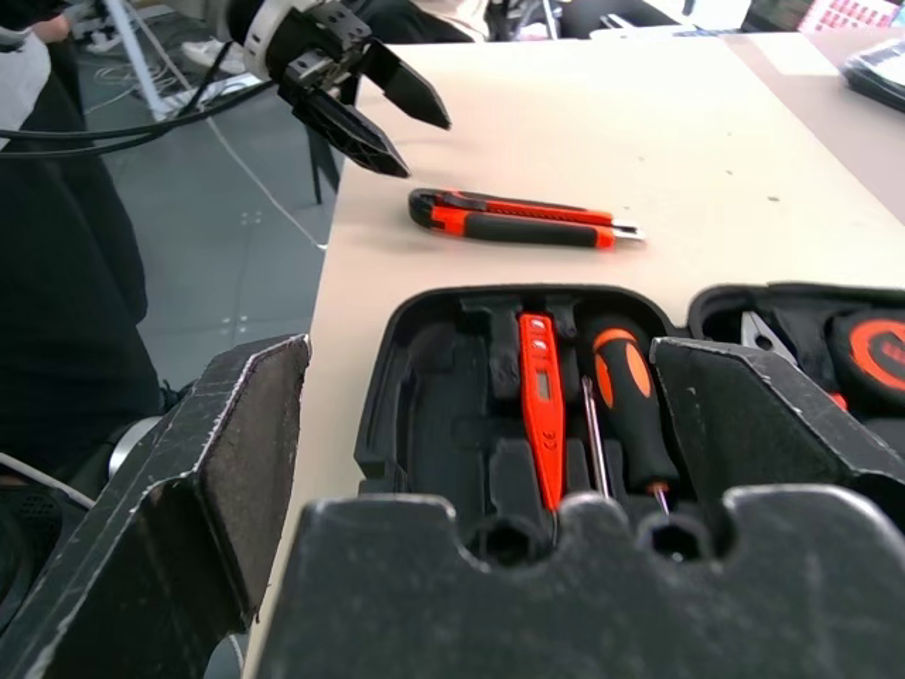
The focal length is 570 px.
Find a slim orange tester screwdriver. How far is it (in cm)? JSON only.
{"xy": [539, 403], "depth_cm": 25.0}
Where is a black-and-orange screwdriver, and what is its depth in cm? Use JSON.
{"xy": [632, 396], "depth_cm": 24.8}
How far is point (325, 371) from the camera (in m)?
0.298
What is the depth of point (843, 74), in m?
0.519
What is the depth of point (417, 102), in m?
0.414
